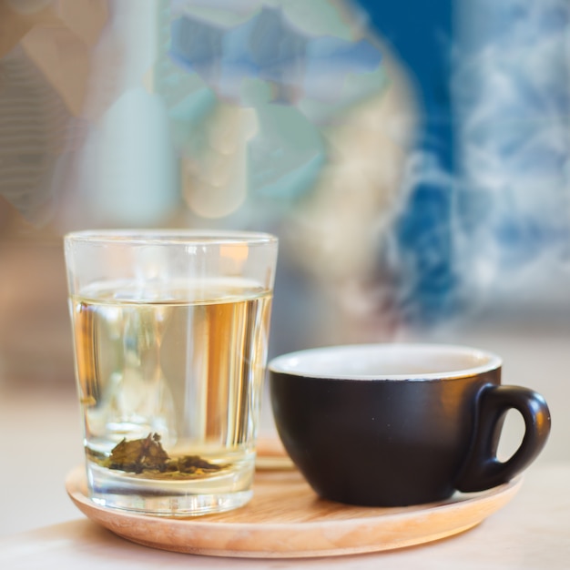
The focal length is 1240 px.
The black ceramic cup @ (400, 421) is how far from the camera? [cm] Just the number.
48.6

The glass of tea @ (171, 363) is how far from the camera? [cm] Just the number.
49.9

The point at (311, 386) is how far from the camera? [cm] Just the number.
49.8

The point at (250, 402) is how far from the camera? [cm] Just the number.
51.9

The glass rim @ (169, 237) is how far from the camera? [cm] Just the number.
55.3

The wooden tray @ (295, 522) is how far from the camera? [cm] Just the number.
48.4

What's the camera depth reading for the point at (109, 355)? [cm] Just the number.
50.5

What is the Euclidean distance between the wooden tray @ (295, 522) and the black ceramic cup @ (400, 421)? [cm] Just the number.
5.7

